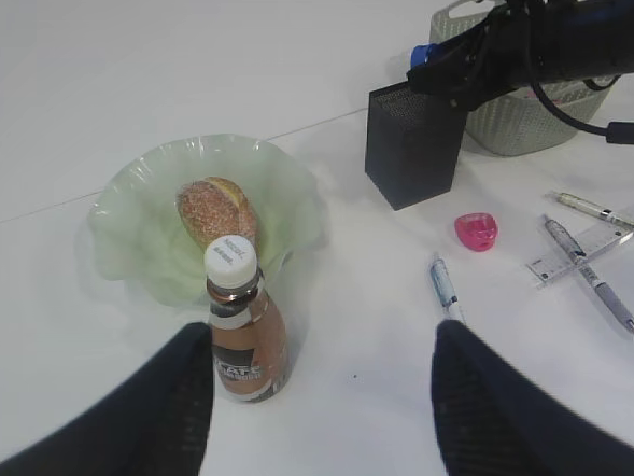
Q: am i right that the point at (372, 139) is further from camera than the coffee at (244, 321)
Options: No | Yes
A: Yes
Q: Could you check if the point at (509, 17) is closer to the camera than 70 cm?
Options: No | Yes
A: Yes
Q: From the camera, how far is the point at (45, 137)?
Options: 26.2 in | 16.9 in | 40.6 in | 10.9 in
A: 26.2 in
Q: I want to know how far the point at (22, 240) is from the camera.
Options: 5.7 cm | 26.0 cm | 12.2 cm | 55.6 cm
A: 55.6 cm
